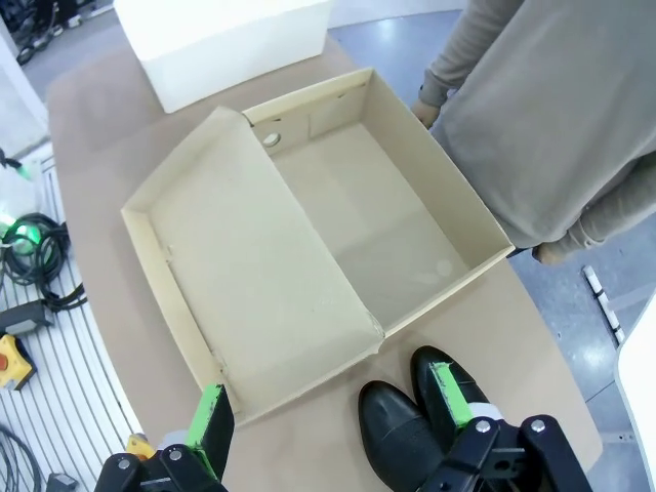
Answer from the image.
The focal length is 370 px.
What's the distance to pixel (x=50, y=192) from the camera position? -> That's 0.598 m.
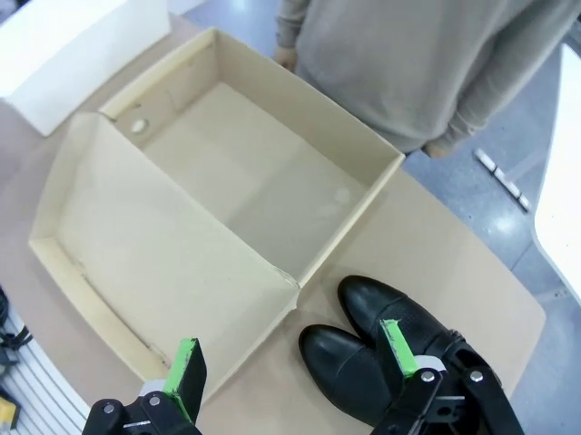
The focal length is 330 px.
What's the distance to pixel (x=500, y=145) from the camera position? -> That's 1.443 m.
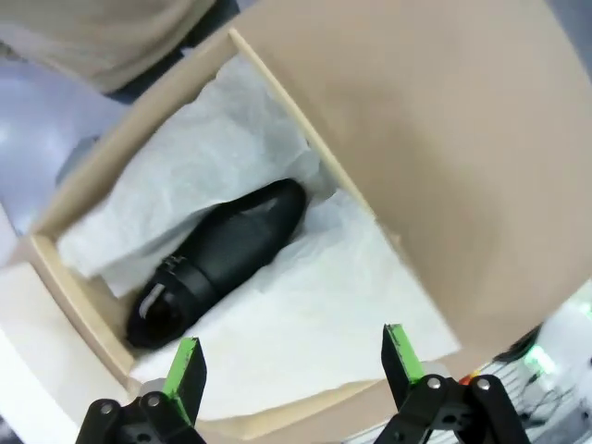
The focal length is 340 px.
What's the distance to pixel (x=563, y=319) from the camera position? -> That's 0.331 m.
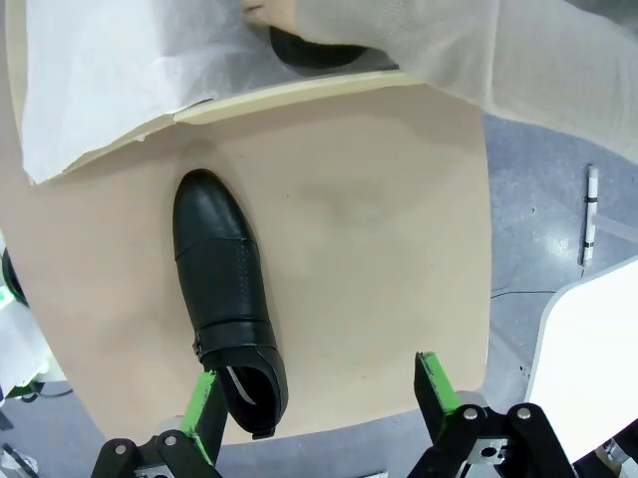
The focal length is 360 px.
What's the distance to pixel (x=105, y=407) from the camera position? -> That's 0.495 m.
